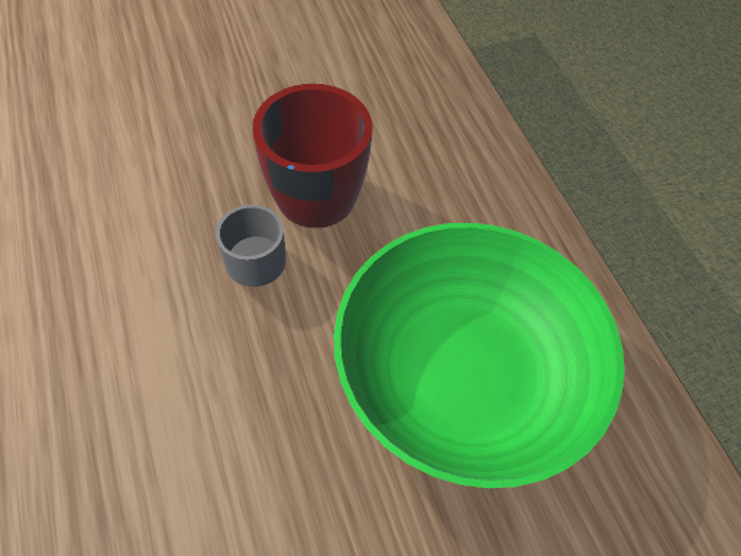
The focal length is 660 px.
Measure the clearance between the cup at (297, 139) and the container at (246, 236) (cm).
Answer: Roughly 0.9 centimeters
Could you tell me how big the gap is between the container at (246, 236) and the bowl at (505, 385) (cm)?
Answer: Roughly 4.4 centimeters
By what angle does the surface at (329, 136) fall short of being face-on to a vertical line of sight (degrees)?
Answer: Roughly 82 degrees
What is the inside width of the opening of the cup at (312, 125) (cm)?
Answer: Roughly 5.1 centimeters
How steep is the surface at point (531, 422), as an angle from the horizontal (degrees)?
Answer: Roughly 31 degrees
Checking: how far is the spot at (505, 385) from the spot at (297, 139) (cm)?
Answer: Roughly 17.2 centimeters
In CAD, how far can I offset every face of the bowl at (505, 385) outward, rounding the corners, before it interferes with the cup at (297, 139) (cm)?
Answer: Roughly 3.8 centimeters
